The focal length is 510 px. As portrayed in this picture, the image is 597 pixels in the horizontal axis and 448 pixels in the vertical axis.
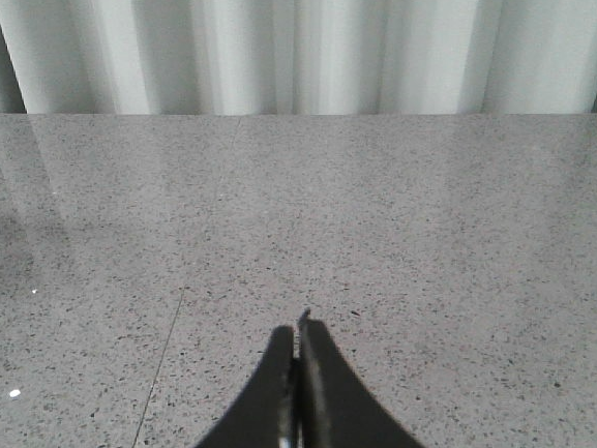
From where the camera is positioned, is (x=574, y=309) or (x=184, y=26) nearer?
(x=574, y=309)

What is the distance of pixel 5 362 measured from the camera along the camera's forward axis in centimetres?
31.9

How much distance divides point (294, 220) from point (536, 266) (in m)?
0.196

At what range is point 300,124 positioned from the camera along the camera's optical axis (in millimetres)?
628

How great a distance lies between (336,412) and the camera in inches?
3.05

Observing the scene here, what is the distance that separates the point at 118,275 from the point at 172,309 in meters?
0.061

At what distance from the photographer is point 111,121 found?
635 mm

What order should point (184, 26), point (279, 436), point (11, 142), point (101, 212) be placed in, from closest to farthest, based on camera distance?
point (279, 436)
point (101, 212)
point (11, 142)
point (184, 26)

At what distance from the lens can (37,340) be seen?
334 millimetres

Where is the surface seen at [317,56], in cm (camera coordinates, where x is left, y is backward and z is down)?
(-2.3, -62.4, -20.5)

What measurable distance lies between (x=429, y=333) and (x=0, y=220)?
1.230 ft

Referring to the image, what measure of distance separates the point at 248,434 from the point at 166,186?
0.450 meters

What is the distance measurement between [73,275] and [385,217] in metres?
0.260

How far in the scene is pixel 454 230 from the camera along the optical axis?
0.436 metres

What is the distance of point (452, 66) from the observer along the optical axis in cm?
62.3

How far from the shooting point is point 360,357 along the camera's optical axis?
32.1cm

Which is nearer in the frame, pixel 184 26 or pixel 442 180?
pixel 442 180

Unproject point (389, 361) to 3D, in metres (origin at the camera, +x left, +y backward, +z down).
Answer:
(-0.057, -0.319, 0.085)

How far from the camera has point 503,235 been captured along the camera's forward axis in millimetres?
430

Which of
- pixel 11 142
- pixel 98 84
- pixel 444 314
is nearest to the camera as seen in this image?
pixel 444 314

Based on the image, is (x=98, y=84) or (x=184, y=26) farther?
(x=98, y=84)

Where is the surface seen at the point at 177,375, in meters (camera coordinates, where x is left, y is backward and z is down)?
(0.073, -0.310, 0.092)

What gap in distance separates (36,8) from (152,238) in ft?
1.226
